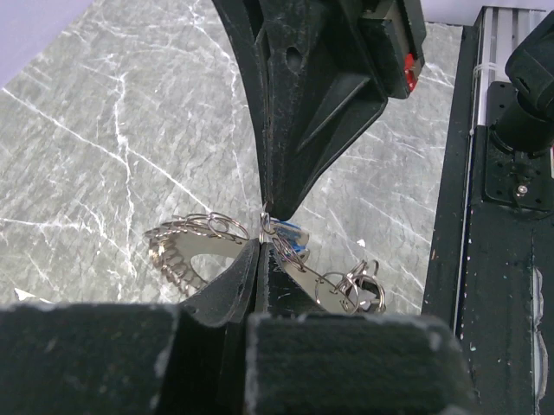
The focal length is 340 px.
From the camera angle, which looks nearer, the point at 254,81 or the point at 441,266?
the point at 254,81

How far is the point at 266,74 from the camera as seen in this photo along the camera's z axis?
0.454 feet

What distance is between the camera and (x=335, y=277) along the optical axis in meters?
0.36

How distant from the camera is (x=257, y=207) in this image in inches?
16.14

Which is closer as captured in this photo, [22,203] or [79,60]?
[22,203]

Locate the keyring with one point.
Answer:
[186,251]

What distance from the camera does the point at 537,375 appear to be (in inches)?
11.64

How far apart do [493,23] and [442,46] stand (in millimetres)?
101

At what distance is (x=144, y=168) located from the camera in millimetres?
455

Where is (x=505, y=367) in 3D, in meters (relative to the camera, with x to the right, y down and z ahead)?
(0.207, 0.143, 0.302)

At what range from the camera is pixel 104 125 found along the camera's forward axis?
1.649 feet

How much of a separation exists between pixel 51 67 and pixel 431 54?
637mm

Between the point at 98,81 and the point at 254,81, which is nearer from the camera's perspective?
the point at 254,81

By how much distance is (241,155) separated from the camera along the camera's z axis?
17.81 inches

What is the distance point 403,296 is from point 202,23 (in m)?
0.57

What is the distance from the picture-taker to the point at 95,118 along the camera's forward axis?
0.51 meters

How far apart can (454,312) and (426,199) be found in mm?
131

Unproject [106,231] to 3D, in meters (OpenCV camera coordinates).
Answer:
(-0.206, 0.026, 0.411)

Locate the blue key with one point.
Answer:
[293,235]
